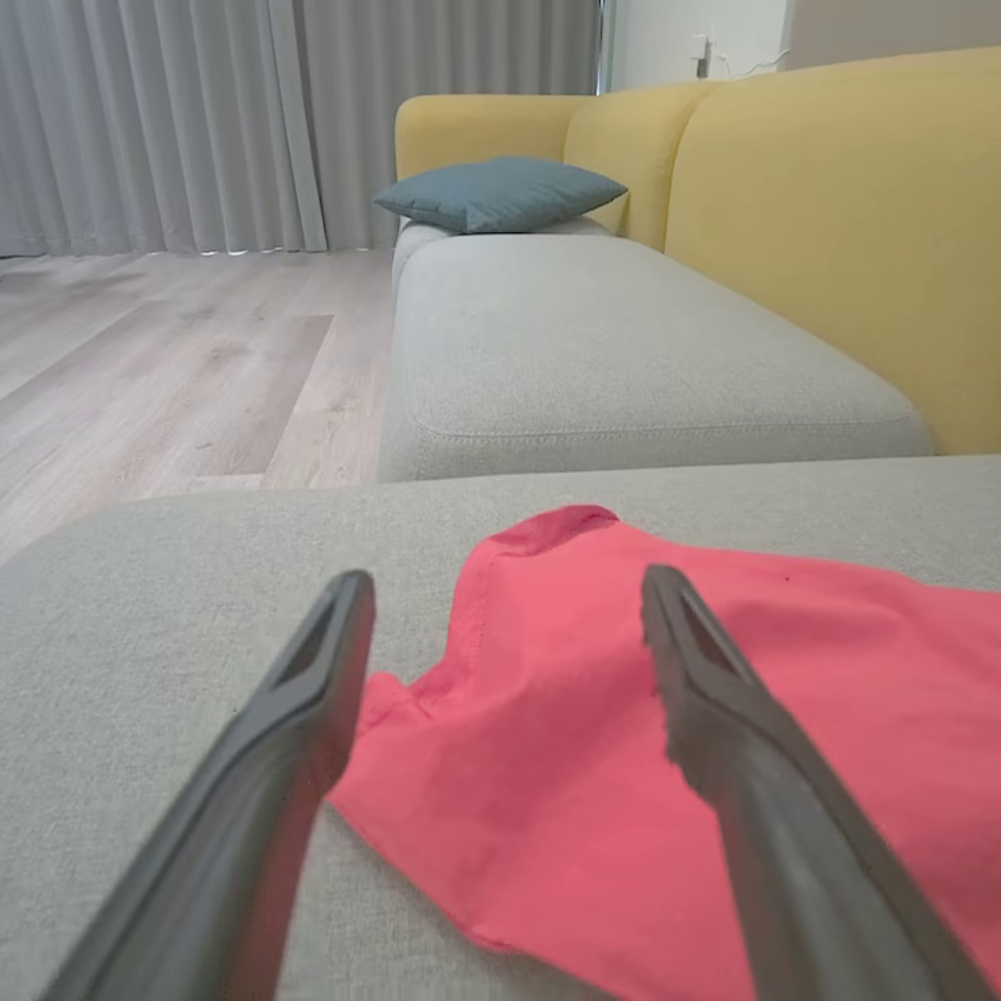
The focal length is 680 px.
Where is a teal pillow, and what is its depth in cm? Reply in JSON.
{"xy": [512, 192], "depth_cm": 161.6}
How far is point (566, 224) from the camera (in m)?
1.769
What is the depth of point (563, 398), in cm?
66.3
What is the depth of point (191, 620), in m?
0.328
